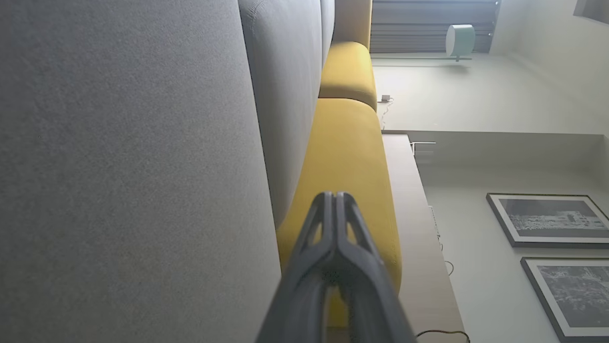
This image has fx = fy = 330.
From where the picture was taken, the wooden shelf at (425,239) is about 1.29 meters away.
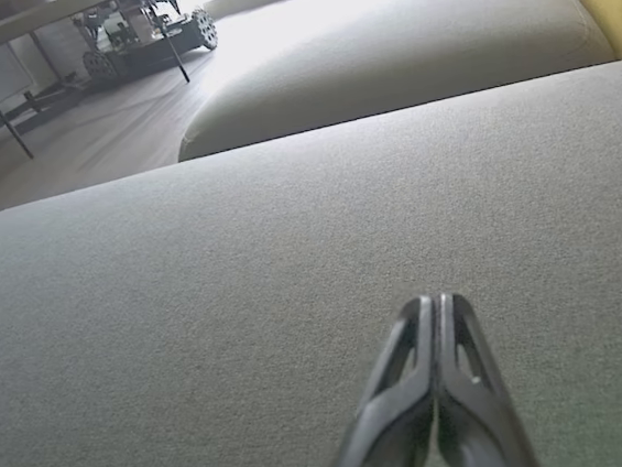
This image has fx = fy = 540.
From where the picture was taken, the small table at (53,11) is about 2.36 meters away.
